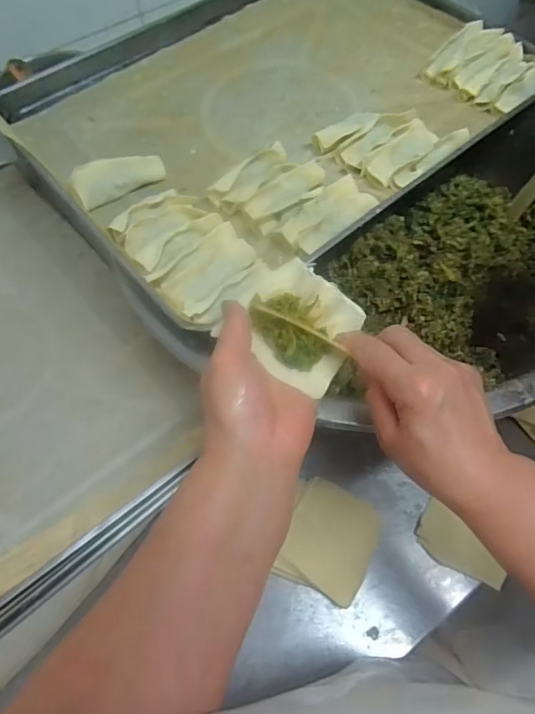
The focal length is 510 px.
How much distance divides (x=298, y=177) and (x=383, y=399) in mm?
286

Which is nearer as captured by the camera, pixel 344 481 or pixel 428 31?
pixel 344 481

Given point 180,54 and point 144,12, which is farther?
point 144,12

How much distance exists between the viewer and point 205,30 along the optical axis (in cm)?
68.3

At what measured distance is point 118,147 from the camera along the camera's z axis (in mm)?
581

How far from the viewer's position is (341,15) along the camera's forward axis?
70.2 cm

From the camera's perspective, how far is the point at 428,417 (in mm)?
313

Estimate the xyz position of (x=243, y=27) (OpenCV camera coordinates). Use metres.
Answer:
(-0.032, -0.452, 0.689)

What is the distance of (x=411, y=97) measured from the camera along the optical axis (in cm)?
63.1

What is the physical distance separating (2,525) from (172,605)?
293mm

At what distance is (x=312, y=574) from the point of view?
49.7 centimetres

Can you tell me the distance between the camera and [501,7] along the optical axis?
1592 mm

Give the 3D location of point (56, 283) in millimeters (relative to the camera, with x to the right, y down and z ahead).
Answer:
(-276, -96, 668)

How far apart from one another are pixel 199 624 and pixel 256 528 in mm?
59

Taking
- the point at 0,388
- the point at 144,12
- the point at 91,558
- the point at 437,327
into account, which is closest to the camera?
the point at 91,558

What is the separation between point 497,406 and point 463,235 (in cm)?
20.9

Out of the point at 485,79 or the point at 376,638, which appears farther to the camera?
the point at 485,79

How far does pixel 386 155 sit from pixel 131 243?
290mm

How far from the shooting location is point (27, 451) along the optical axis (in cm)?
53.7

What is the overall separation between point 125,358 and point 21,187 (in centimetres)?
37.8

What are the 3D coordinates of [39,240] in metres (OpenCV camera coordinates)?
(-0.317, -0.162, 0.708)

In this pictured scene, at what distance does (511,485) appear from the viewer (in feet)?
1.024

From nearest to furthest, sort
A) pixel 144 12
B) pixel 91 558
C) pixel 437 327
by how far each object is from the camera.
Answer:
pixel 91 558 < pixel 437 327 < pixel 144 12
